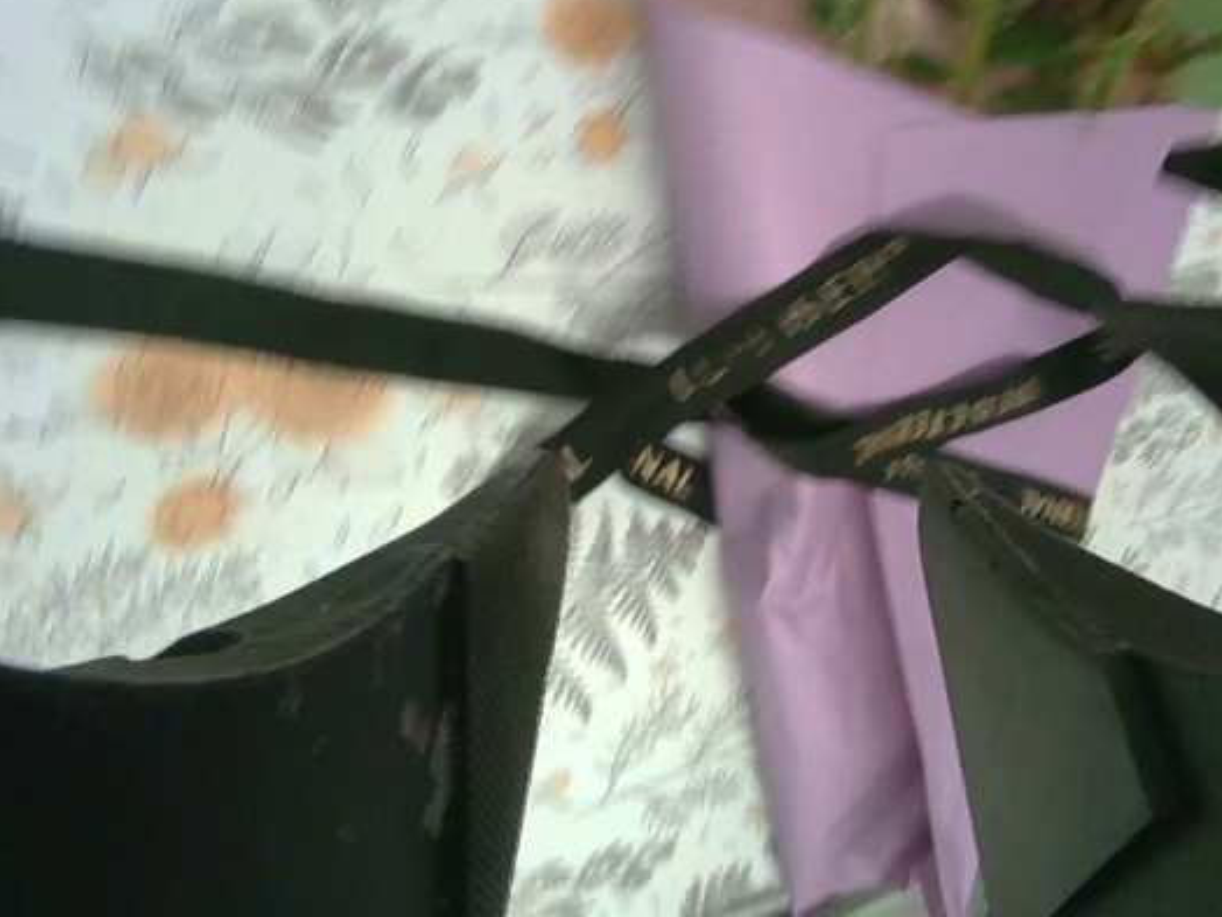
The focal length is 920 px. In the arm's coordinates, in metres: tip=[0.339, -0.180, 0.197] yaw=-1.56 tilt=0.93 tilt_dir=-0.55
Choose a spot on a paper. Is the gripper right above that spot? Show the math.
Paper: at (929, 192)
Spot straight below the gripper: (422, 359)
Offset right in the picture: about 0.168 m
Offset up in the picture: about 0.055 m
Picture right, in the arm's axes = (cos(yaw), sin(yaw)) = (cos(-1.56), sin(-1.56)) = (0.011, -1.000)
Picture up, in the arm's axes = (-sin(yaw), cos(yaw)) = (1.000, 0.011)
Move = offset right * picture right + offset up * picture up = 0.168 * (0.011, -1.000) + 0.055 * (1.000, 0.011) = (0.057, -0.167) m
Target = tip + move = (0.339, -0.180) + (0.057, -0.167) = (0.396, -0.347) m
Distance to move = sqrt(0.057^2 + (-0.167)^2) = 0.176 m
Lined up (within 0.02 m)? 0.176 >= 0.02, so no
